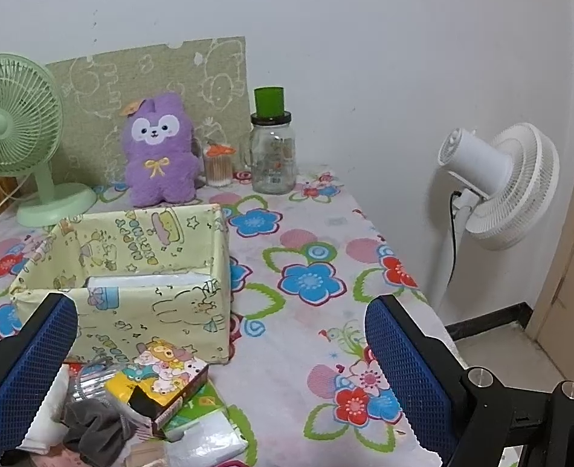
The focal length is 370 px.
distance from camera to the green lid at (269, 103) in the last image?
600 mm
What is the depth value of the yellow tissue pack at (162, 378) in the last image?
260 mm
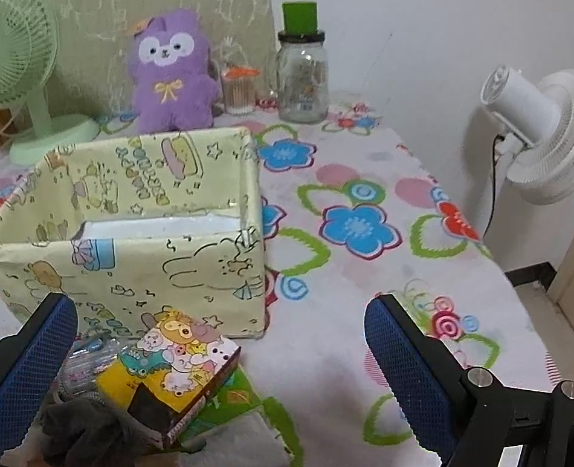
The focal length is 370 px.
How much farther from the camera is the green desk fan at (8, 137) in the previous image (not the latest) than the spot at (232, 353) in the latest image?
246 mm
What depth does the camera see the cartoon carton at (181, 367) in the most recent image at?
190 mm
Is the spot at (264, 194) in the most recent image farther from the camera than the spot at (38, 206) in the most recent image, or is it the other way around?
the spot at (264, 194) in the most recent image
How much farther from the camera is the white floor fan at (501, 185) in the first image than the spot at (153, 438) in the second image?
530 mm
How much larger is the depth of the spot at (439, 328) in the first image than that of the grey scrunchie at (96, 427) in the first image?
153 mm
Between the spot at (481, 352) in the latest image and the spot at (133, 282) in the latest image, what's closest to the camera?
the spot at (133, 282) in the latest image
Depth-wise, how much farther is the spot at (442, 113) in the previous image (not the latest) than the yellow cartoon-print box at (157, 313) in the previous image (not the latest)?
526 mm
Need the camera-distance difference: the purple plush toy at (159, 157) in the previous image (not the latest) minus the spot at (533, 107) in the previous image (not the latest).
-234 mm
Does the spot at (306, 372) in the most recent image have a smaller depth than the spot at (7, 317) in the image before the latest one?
yes
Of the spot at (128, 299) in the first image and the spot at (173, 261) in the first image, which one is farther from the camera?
the spot at (173, 261) in the first image
